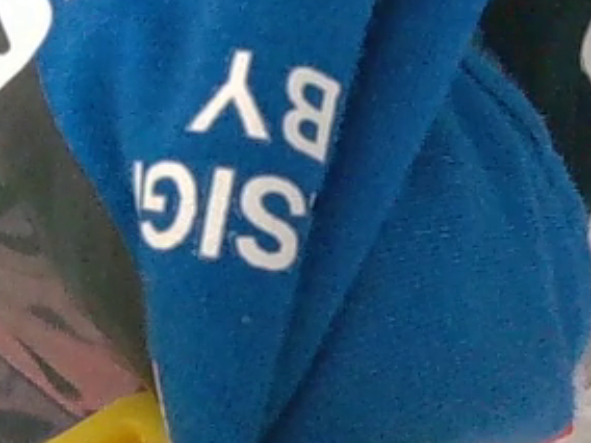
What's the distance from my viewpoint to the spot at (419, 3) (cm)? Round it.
Somewhere near 7 cm.
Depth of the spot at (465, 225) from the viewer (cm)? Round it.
Maybe 8 cm.
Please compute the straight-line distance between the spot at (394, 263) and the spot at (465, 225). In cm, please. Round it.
Roughly 1 cm.
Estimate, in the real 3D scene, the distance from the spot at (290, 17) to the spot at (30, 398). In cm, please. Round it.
That's roughly 6 cm.
